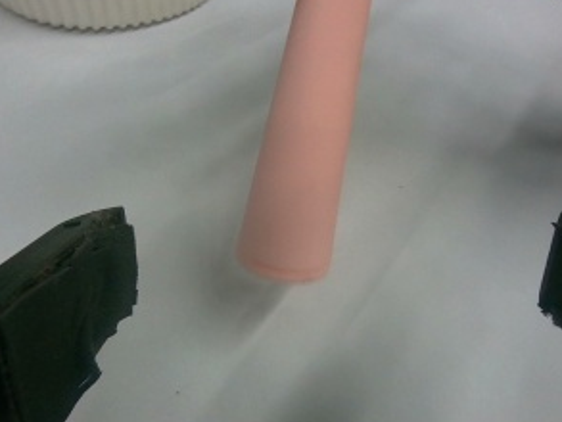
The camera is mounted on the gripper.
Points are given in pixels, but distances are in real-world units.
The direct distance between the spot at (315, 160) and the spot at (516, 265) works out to 12.4 cm.
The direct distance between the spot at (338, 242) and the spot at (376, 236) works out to 1.9 cm.
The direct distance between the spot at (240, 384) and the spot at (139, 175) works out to 9.9 cm.
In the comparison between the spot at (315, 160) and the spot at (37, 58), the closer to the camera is the spot at (315, 160).
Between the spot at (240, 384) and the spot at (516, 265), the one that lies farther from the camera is the spot at (516, 265).
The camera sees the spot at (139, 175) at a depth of 18.5 cm.
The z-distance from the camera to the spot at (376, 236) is 18.4 cm.
